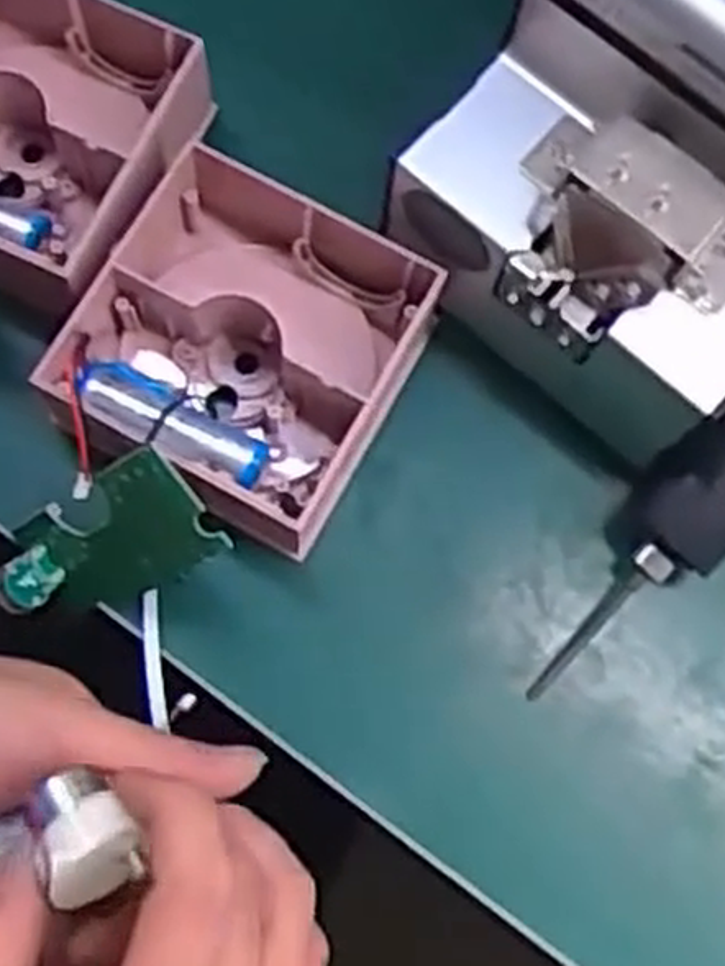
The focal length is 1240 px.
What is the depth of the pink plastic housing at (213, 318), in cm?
42.9
